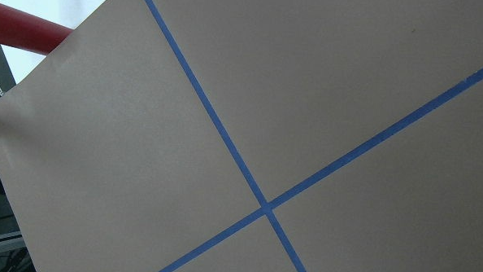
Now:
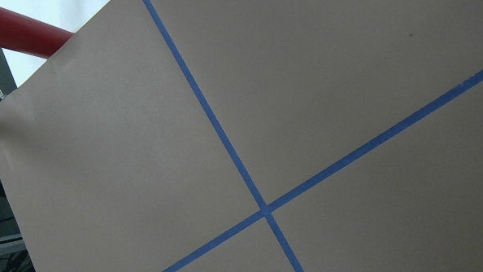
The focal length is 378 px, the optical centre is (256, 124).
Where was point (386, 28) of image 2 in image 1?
[388, 24]
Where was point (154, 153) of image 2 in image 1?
[154, 150]
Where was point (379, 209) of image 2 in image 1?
[380, 207]
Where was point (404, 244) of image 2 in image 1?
[406, 242]
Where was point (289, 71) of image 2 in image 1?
[290, 67]
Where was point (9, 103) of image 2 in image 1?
[8, 100]
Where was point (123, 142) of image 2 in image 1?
[122, 139]
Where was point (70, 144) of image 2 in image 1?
[69, 141]
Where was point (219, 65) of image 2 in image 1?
[219, 62]
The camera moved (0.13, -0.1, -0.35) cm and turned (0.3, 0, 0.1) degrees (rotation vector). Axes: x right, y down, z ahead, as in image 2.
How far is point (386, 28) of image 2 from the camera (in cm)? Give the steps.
Match in image 1: (388, 24)
Lens distortion: small
With the camera's turn undone = (388, 24) rotated by (-0.3, 0, -0.1) degrees = (388, 26)
Disparity in x = 388 − 386 = 2 px, too small to triangulate
Depth by eye ≈ 43.6 cm
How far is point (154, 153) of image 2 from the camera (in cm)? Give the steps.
Match in image 1: (154, 150)
Lens distortion: small
With the camera's turn undone = (154, 150) rotated by (-0.3, 0, -0.1) degrees = (154, 152)
Disparity in y = 152 − 153 = -1 px, too small to triangulate
Depth by eye ≈ 54.0 cm
